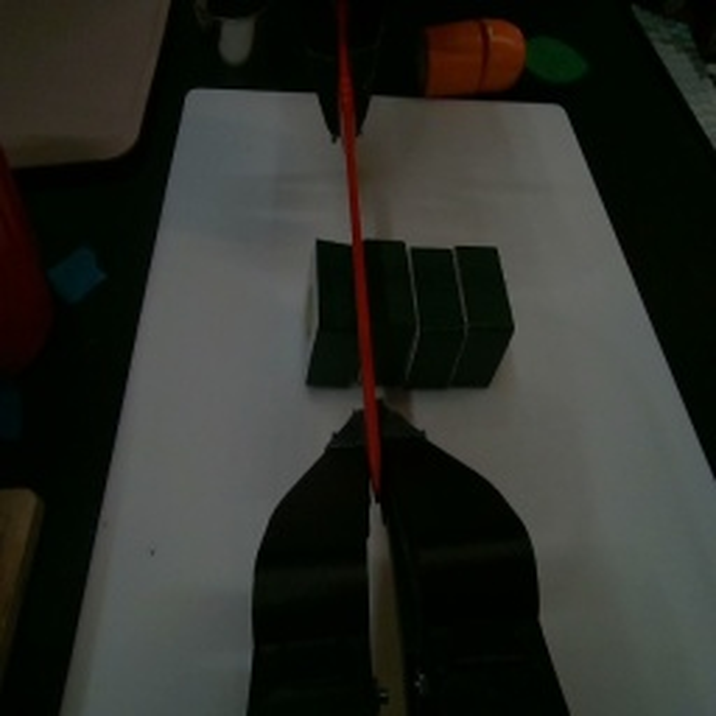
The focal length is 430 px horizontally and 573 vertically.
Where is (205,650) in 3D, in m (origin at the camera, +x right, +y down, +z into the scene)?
(-0.048, 0.067, 0.132)

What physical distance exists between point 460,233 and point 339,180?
66 millimetres

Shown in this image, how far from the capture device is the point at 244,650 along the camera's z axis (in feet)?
0.44

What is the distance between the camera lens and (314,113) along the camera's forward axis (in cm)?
24.7

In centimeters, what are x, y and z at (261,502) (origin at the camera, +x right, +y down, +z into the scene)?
(-3.5, 3.8, 15.2)

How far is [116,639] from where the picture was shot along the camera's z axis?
0.13 metres

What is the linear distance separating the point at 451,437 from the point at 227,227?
0.417ft

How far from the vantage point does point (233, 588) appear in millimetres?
139

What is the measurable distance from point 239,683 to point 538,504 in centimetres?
11.5

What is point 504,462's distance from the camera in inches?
6.72

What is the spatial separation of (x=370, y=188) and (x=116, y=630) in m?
0.18

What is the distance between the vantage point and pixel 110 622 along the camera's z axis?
133mm

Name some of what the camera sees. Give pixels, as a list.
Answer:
- white cutting board (197, 420)

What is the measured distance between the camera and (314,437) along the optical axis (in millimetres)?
164

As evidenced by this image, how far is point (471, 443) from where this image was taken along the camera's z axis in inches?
6.82
